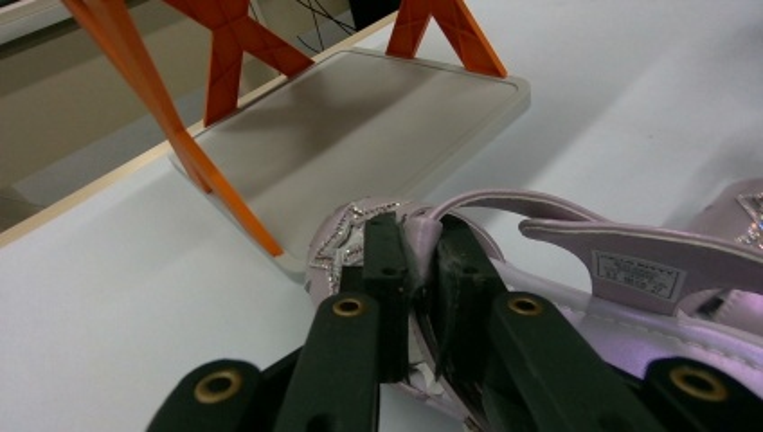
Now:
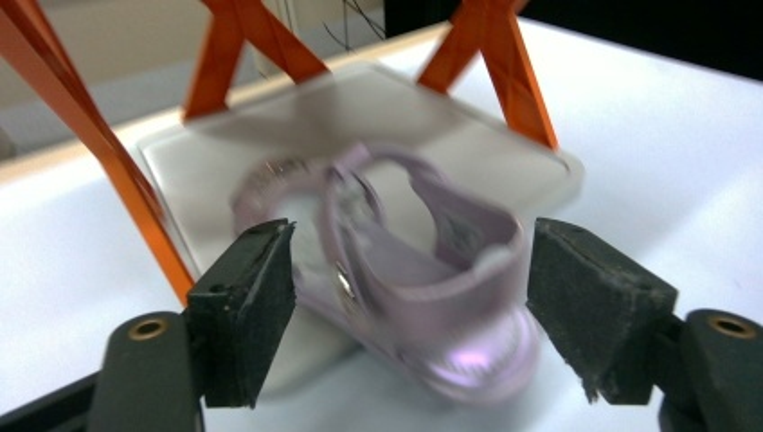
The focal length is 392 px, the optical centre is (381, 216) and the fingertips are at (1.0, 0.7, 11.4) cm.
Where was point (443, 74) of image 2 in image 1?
[407, 42]
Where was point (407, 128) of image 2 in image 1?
[387, 89]
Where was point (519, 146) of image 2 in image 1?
[477, 81]
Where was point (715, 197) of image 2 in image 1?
[635, 82]
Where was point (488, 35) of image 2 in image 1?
[433, 0]
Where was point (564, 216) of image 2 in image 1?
[518, 123]
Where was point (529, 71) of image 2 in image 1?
[470, 18]
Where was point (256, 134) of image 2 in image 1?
[268, 120]
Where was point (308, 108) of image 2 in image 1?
[304, 93]
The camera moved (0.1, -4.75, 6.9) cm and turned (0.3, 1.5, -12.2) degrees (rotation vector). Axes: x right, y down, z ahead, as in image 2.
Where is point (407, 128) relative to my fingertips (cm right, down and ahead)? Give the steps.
Match in image 1: (387, 89)
Lens distortion: small
Without the rotation = (387, 89) rotated by (-0.3, -1.5, 12.2) degrees = (403, 94)
Parallax in y = 94 - 128 = -34 px
Pixels from centre = 94 - 216 = -122 px
Depth = (focal length * move down - pixels from centre * move ahead) / parallax = (392 * (-4.75) - (-122) * 6.9) / (-34) = (-1862 - (-841.8)) / (-34) = -1020.2 / (-34) = 30.0 cm
Right of the camera = (x - centre x) * depth / focal length = (407 - 381) * 30.0 / 392 = 2.0 cm
Down from the camera = (y - centre y) * depth / focal length = (128 - 216) * 30.0 / 392 = -6.7 cm
From the fingertips = (right, down, depth) - fingertips = (2.0, -6.7, 30.0) - (1.0, 0.7, 11.4) = (1.0, -7.4, 18.6) cm
Between the fingers? no
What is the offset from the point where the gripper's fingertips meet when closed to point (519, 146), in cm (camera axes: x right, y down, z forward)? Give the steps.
Match in image 1: (477, 81)
Lens distortion: small
Without the rotation = (477, 81) rotated by (-0.3, -1.5, 12.2) degrees = (492, 106)
Parallax in y = 106 - 146 = -40 px
Pixels from centre = 106 - 216 = -110 px
Depth = (focal length * move down - pixels from centre * move ahead) / parallax = (392 * (-4.75) - (-110) * 6.9) / (-40) = (-1862 - (-759)) / (-40) = -1103 / (-40) = 27.6 cm
Right of the camera = (x - centre x) * depth / focal length = (519 - 381) * 27.6 / 392 = 9.7 cm
Down from the camera = (y - centre y) * depth / focal length = (146 - 216) * 27.6 / 392 = -4.9 cm
From the fingertips = (right, down, depth) - fingertips = (9.7, -4.9, 27.6) - (1.0, 0.7, 11.4) = (8.7, -5.6, 16.2) cm
Between the fingers? no
